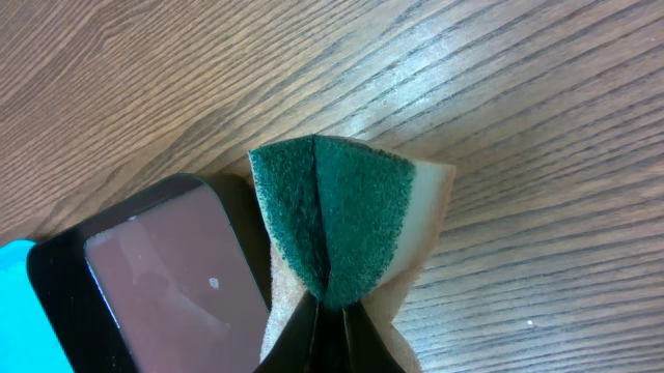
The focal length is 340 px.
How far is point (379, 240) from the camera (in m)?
0.086
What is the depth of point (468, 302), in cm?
19.2
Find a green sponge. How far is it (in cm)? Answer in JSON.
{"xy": [333, 182], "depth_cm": 8.4}
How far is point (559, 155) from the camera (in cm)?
16.5
